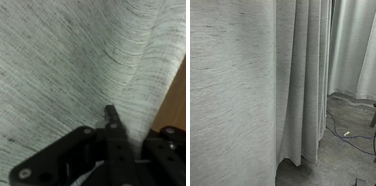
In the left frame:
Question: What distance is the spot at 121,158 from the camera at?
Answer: 9.0cm

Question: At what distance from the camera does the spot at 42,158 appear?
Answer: 9.4cm

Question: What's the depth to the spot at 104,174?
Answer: 8.8cm

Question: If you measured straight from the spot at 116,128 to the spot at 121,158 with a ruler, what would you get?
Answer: 3.6cm

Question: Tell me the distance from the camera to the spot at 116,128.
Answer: 12.5cm

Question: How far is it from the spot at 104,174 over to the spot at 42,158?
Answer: 3.1cm

